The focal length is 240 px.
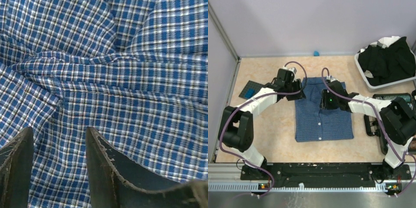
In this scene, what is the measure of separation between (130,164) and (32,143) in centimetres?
6.0

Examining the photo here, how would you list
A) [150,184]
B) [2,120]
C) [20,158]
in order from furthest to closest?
[2,120] > [20,158] > [150,184]

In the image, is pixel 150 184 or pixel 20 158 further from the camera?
pixel 20 158

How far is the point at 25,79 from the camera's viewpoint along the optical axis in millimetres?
151

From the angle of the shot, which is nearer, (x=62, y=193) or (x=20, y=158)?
(x=20, y=158)

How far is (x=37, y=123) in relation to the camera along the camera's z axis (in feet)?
0.497

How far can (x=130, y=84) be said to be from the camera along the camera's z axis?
154 millimetres

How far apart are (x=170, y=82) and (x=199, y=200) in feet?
0.393

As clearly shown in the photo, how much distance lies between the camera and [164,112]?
0.152 m

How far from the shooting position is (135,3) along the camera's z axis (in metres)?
0.156

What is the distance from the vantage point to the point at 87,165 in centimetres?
13.4

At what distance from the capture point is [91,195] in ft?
0.386

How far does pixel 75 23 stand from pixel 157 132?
8.7cm

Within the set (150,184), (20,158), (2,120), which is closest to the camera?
(150,184)

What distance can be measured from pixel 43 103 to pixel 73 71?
0.028 metres

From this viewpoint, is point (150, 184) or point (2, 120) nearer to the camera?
point (150, 184)

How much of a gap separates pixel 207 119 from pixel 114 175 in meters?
0.090

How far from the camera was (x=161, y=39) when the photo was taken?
0.148m

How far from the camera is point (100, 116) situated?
6.15 inches

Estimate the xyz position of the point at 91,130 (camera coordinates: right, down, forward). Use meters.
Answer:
(-0.007, 0.015, 0.137)

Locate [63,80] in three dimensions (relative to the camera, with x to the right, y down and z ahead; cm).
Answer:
(-2.7, -1.5, 15.3)

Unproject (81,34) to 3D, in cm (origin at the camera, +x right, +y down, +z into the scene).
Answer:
(-1.5, -4.6, 15.6)

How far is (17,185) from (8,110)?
0.074 m
